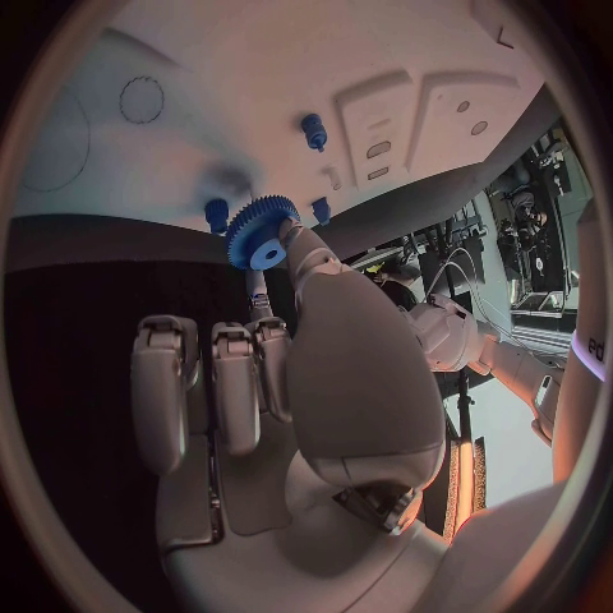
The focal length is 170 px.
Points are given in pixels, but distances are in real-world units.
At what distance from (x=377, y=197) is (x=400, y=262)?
154.6cm

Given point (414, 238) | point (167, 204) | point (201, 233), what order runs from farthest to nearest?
1. point (414, 238)
2. point (201, 233)
3. point (167, 204)

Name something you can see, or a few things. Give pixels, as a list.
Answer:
- gear (262, 233)
- board (256, 90)

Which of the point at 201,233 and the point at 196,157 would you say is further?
the point at 201,233

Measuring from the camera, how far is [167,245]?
164 mm

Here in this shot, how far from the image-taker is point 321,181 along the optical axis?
0.162 meters

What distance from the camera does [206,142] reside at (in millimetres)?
78

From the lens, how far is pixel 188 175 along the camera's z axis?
9.4cm

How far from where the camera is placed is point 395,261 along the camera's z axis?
157.1 cm

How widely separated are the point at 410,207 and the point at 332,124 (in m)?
0.286

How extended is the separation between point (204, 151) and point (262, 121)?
0.040m

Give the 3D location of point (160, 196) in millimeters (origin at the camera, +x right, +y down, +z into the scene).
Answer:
(-108, -67, 95)

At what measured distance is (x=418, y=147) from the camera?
0.387 ft

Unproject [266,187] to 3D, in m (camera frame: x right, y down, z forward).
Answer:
(-0.033, -0.088, 0.143)

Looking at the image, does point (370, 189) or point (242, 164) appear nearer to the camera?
point (242, 164)

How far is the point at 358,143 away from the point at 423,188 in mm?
201

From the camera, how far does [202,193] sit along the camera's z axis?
11.6cm

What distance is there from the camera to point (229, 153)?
9.4 cm
